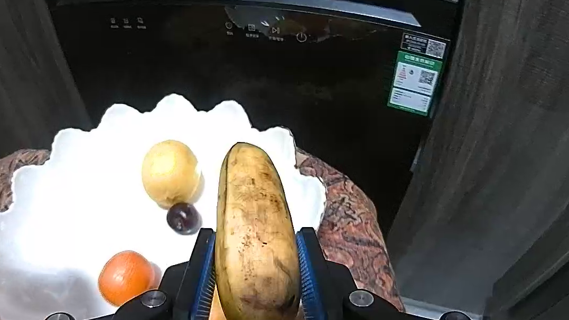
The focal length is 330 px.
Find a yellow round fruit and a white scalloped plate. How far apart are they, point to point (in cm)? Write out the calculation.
Yellow round fruit: at (170, 165), depth ≈ 26.8 cm
White scalloped plate: at (79, 208), depth ≈ 28.3 cm
Difference across the image ≈ 11.0 cm
Depth difference = 28.3 - 26.8 = 1.5 cm
Straight-line distance = sqrt(difference across the image^2 + depth difference^2) = sqrt(11.0^2 + 1.5^2) = 11.1 cm
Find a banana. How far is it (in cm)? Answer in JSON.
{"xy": [258, 275], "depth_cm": 9.7}
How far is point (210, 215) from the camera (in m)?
0.28
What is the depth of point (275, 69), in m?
0.36
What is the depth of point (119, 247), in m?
0.27
